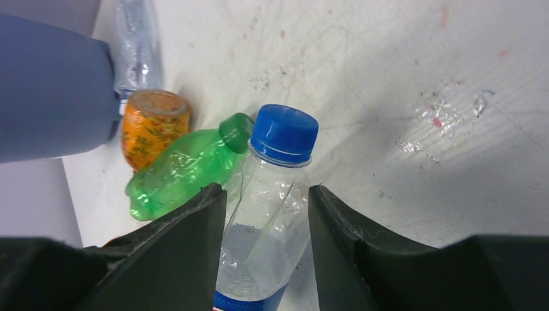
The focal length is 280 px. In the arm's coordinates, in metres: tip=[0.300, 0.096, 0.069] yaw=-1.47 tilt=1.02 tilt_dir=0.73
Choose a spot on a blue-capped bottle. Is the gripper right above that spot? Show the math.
Blue-capped bottle: at (259, 208)
Where the gripper would land: (333, 173)
Offset right in the picture ≈ 0.004 m
Offset up in the picture ≈ -0.007 m
Picture right, in the arm's axes = (cos(yaw), sin(yaw)) = (cos(-1.47), sin(-1.47)) = (0.101, -0.995)
Picture up, in the arm's axes = (-sin(yaw), cos(yaw)) = (0.995, 0.101)
Move = offset right × picture right + offset up × picture up = 0.004 × (0.101, -0.995) + (-0.007) × (0.995, 0.101) = (-0.007, -0.005) m
Target = tip + move = (0.300, 0.096) + (-0.007, -0.005) = (0.293, 0.091) m
Distance to move = √((-0.007)² + (-0.005)²) = 0.009 m
Lined up (within 0.02 m)? 0.009 < 0.02, so yes
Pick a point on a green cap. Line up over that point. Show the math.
Green cap: at (237, 126)
Where the gripper would land: (333, 173)
Offset right in the picture ≈ -0.073 m
Offset up in the picture ≈ 0.032 m
Picture right, in the arm's axes = (cos(yaw), sin(yaw)) = (cos(-1.47), sin(-1.47)) = (0.101, -0.995)
Picture up, in the arm's axes = (-sin(yaw), cos(yaw)) = (0.995, 0.101)
Move = offset right × picture right + offset up × picture up = -0.073 × (0.101, -0.995) + 0.032 × (0.995, 0.101) = (0.024, 0.076) m
Target = tip + move = (0.300, 0.096) + (0.024, 0.076) = (0.324, 0.172) m
Distance to move = √(0.024² + 0.076²) = 0.080 m
Lined up to begin with (within 0.02 m)? 0.080 ≥ 0.02, so no
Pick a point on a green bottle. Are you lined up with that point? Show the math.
Green bottle: at (201, 158)
Where the gripper would land: (333, 173)
Offset right in the picture ≈ -0.103 m
Offset up in the picture ≈ 0.005 m
Picture right, in the arm's axes = (cos(yaw), sin(yaw)) = (cos(-1.47), sin(-1.47)) = (0.101, -0.995)
Picture up, in the arm's axes = (-sin(yaw), cos(yaw)) = (0.995, 0.101)
Move = offset right × picture right + offset up × picture up = -0.103 × (0.101, -0.995) + 0.005 × (0.995, 0.101) = (-0.005, 0.103) m
Target = tip + move = (0.300, 0.096) + (-0.005, 0.103) = (0.295, 0.199) m
Distance to move = √((-0.005)² + 0.103²) = 0.103 m
Lined up (within 0.02 m)? 0.103 ≥ 0.02, so no
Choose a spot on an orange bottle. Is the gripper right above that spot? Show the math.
Orange bottle: at (156, 115)
Where the gripper would land: (333, 173)
Offset right in the picture ≈ -0.170 m
Offset up in the picture ≈ 0.042 m
Picture right, in the arm's axes = (cos(yaw), sin(yaw)) = (cos(-1.47), sin(-1.47)) = (0.101, -0.995)
Picture up, in the arm's axes = (-sin(yaw), cos(yaw)) = (0.995, 0.101)
Move = offset right × picture right + offset up × picture up = -0.170 × (0.101, -0.995) + 0.042 × (0.995, 0.101) = (0.025, 0.173) m
Target = tip + move = (0.300, 0.096) + (0.025, 0.173) = (0.325, 0.269) m
Distance to move = √(0.025² + 0.173²) = 0.175 m
Lined up (within 0.02 m)? 0.175 ≥ 0.02, so no
